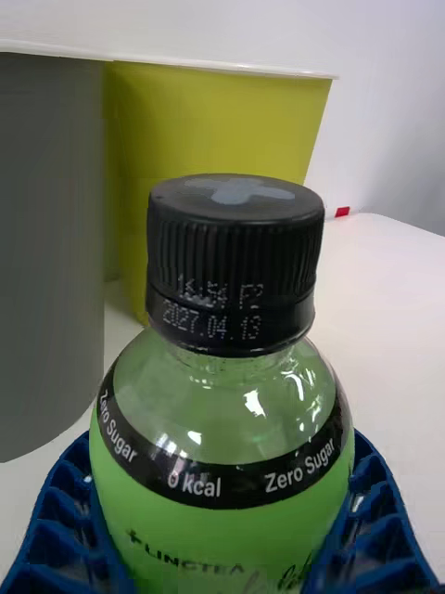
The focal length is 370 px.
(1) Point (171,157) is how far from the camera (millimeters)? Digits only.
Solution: 248
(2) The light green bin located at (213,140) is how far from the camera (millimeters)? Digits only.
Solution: 237
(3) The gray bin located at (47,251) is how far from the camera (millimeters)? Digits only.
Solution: 186
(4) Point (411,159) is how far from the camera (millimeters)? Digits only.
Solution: 704
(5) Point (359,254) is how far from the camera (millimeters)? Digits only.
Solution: 561
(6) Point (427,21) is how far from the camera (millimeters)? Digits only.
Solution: 564
